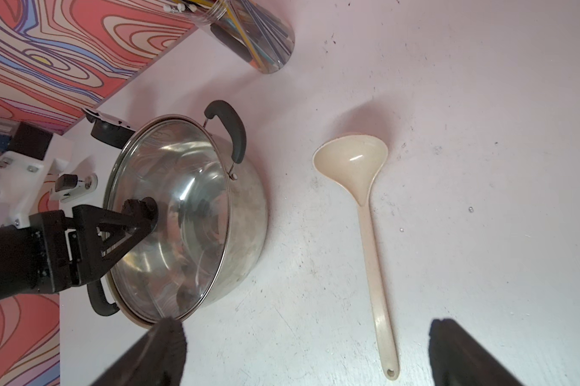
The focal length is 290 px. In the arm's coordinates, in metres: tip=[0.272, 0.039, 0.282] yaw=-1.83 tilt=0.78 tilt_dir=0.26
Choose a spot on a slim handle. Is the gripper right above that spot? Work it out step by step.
Slim handle: at (387, 348)
Where the gripper would land: (418, 262)
Offset right in the image ≈ -0.042 m
Offset up in the image ≈ -0.093 m
Image right, in the arm's axes = (cos(yaw), sin(yaw)) = (cos(-1.83), sin(-1.83)) = (-0.256, -0.967)
Image up, in the arm's axes = (-sin(yaw), cos(yaw)) = (0.967, -0.256)
Move = offset right * image right + offset up * image up = -0.042 * (-0.256, -0.967) + (-0.093) * (0.967, -0.256) = (-0.079, 0.064) m
Goal = tip + move = (0.272, 0.039) + (-0.079, 0.064) = (0.193, 0.103) m
Length of the move = sqrt((-0.079)^2 + 0.064^2) = 0.102 m
Lined up (within 0.02 m)? 0.102 >= 0.02, so no
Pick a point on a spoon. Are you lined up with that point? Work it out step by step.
Spoon: at (349, 159)
Where the gripper would land: (418, 262)
Offset right in the image ≈ -0.075 m
Offset up in the image ≈ 0.121 m
Image right, in the arm's axes = (cos(yaw), sin(yaw)) = (cos(-1.83), sin(-1.83)) = (-0.256, -0.967)
Image up, in the arm's axes = (-sin(yaw), cos(yaw)) = (0.967, -0.256)
Move = offset right * image right + offset up * image up = -0.075 * (-0.256, -0.967) + 0.121 * (0.967, -0.256) = (0.136, 0.042) m
Goal = tip + move = (0.272, 0.039) + (0.136, 0.042) = (0.408, 0.081) m
Length of the move = sqrt(0.136^2 + 0.042^2) = 0.142 m
Lined up (within 0.02 m)? 0.142 >= 0.02, so no
